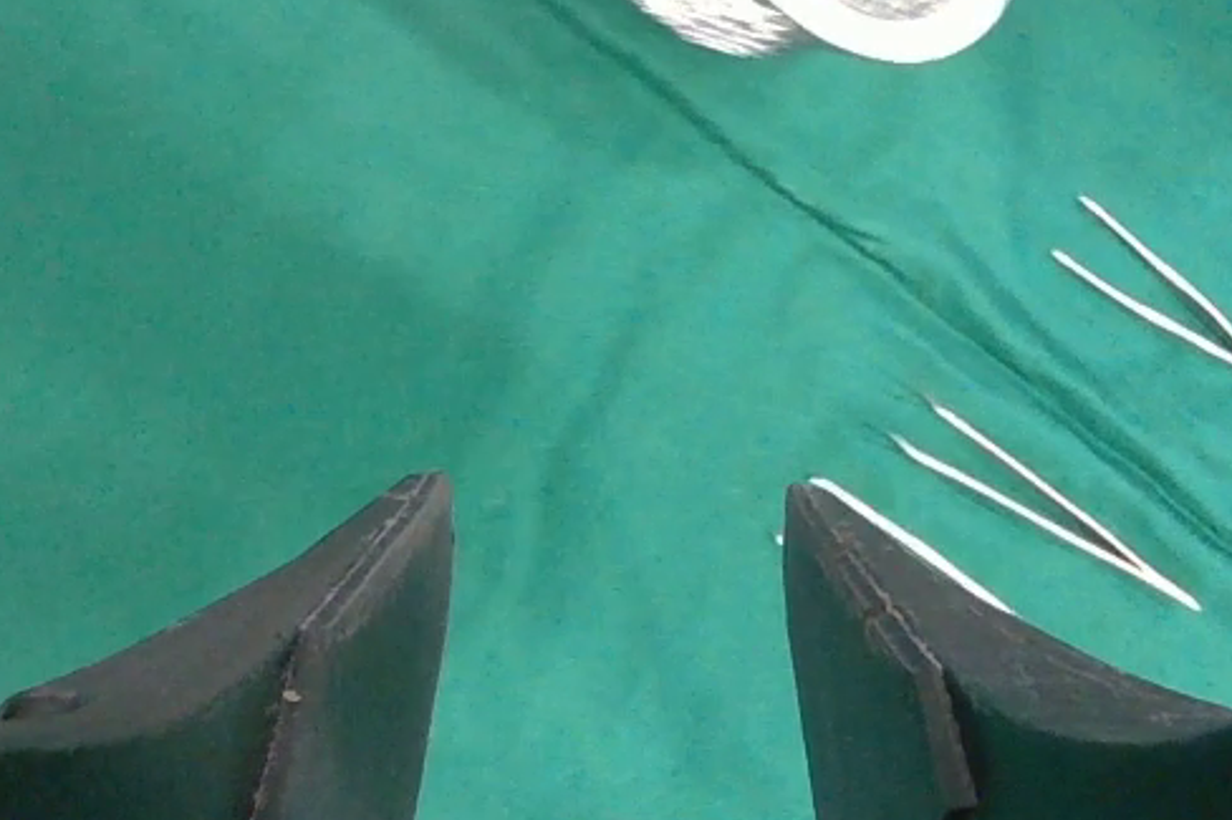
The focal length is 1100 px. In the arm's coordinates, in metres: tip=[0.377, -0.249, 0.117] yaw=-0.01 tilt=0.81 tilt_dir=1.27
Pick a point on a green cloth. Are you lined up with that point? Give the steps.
Green cloth: at (160, 198)
Spot straight below the gripper: (496, 407)
Offset right in the image: about -0.065 m
Offset up in the image: about 0.045 m
Image right, in the arm's axes = (cos(yaw), sin(yaw)) = (cos(-0.01), sin(-0.01)) = (1.000, -0.010)
Image up, in the arm's axes = (-sin(yaw), cos(yaw)) = (0.010, 1.000)
Move = offset right * image right + offset up * image up = -0.065 * (1.000, -0.010) + 0.045 * (0.010, 1.000) = (-0.065, 0.046) m
Target = tip + move = (0.377, -0.249) + (-0.065, 0.046) = (0.312, -0.203) m
Distance to move = sqrt((-0.065)^2 + 0.046^2) = 0.080 m
Lined up (within 0.02 m)? 0.080 >= 0.02, so no
